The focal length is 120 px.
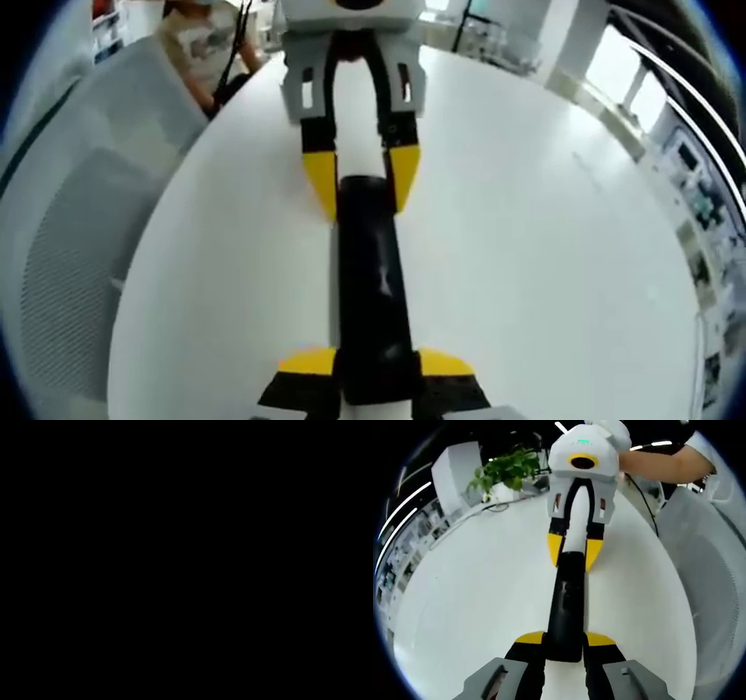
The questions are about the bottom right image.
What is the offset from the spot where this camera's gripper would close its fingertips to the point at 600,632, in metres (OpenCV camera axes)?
(0.043, 0.022, 0.004)

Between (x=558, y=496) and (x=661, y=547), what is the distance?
236 mm

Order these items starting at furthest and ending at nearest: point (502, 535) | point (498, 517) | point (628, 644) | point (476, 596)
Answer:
point (498, 517) → point (502, 535) → point (476, 596) → point (628, 644)

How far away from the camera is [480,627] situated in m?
0.137

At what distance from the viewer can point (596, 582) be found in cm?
17.3

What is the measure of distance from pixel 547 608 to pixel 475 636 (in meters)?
0.123

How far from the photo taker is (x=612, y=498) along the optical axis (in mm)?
132

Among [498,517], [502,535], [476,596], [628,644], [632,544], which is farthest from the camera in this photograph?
[498,517]

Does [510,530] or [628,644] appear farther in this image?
[510,530]

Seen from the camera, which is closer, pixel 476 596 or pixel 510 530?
pixel 476 596

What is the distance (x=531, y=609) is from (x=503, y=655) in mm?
75

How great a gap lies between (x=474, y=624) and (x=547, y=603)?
12.6 cm

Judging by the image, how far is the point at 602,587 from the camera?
0.167m

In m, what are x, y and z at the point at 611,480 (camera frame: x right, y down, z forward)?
(0.054, -0.106, 0.112)

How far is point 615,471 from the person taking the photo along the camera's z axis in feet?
0.316

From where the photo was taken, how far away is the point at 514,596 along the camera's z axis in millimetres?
170

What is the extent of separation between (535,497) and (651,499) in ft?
11.070

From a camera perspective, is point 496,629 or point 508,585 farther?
point 508,585

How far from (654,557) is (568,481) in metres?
0.197

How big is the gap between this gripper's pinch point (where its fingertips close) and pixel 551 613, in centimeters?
1.5

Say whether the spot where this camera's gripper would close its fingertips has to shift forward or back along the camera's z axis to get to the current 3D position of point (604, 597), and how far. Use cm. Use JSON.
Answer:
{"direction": "forward", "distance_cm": 3.2}

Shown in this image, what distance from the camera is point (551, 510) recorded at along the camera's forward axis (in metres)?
0.146

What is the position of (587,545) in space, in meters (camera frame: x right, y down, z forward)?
(0.028, -0.032, 0.158)

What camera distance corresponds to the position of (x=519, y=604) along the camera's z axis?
161 millimetres

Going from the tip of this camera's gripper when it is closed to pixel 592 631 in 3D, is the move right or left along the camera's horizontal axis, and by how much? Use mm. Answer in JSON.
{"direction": "right", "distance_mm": 34}

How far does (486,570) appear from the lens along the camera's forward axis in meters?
0.211

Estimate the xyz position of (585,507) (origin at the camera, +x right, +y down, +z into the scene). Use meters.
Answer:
(0.060, -0.199, 0.356)
